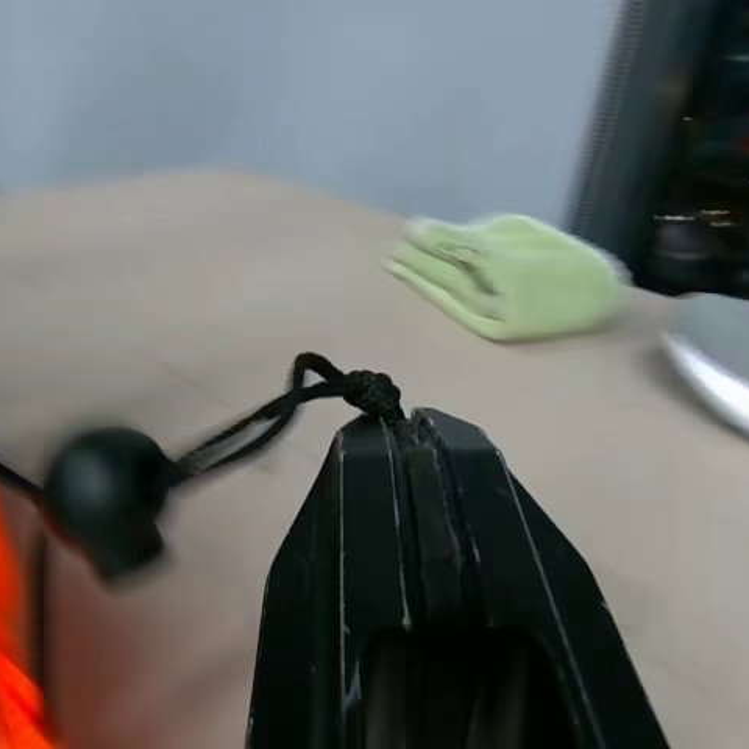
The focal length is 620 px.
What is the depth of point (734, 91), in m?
0.868
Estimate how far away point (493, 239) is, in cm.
47.7
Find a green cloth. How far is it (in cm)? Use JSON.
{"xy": [511, 276], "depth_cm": 41.6}
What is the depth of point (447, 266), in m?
0.446
